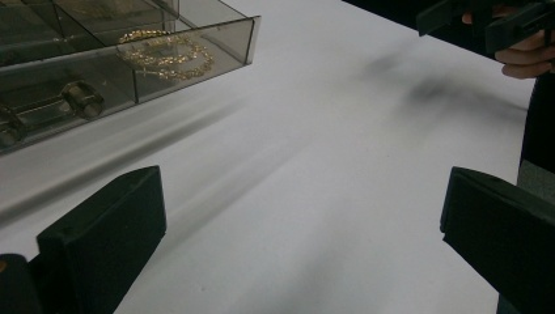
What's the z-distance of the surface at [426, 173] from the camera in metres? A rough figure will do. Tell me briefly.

It's about 0.24 m away.

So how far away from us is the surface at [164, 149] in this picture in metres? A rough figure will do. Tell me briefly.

I'd say 0.21 m.

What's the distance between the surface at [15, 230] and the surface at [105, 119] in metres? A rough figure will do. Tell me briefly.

The distance is about 0.10 m.

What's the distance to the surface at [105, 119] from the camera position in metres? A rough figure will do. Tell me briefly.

About 0.22 m from the camera.

